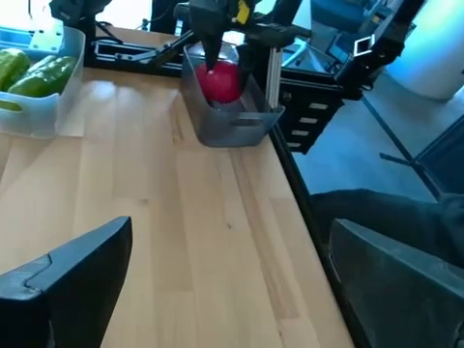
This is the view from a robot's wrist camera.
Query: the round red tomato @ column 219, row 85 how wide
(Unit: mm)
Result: Roughly 63 mm.
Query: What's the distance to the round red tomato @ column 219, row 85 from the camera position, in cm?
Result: I'd estimate 51.3 cm.
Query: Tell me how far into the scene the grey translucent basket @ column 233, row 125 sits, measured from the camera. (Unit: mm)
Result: Maybe 498 mm.
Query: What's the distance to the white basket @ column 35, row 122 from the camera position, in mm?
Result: I'd estimate 428 mm.
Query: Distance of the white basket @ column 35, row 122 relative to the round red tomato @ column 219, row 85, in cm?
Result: I'd say 28.4 cm.
